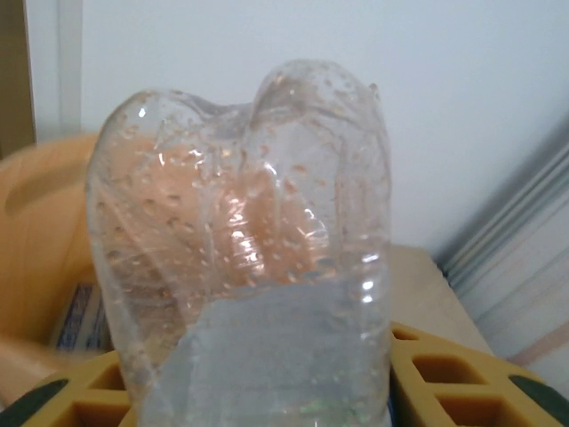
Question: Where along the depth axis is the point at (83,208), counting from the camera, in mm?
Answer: 363mm.

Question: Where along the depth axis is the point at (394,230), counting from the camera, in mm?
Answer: 886mm.

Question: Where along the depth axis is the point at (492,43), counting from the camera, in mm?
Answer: 595mm.

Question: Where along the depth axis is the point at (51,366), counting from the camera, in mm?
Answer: 175mm.

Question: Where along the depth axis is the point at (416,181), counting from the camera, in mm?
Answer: 782mm.

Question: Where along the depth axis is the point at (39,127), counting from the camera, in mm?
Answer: 542mm.

